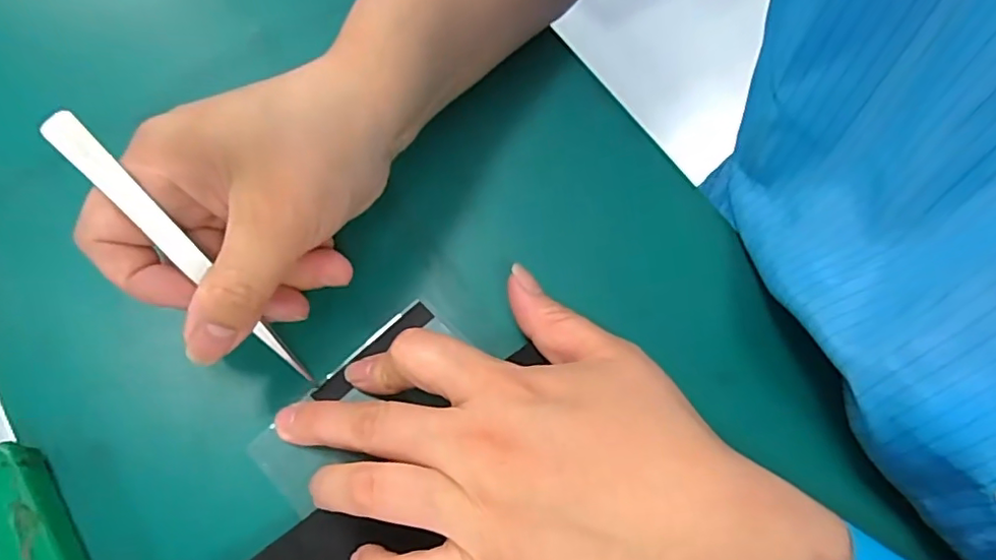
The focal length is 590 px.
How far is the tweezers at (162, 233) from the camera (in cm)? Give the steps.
Opposite edges: (50, 117), (315, 383)
True size across the view ≈ 13.2 cm
Apparent size = √((315 − 50)² + (383 − 117)²) = 375 px
Depth = focal length × true size / apparent size = 590 × 13.2 / 375 = 20.8 cm
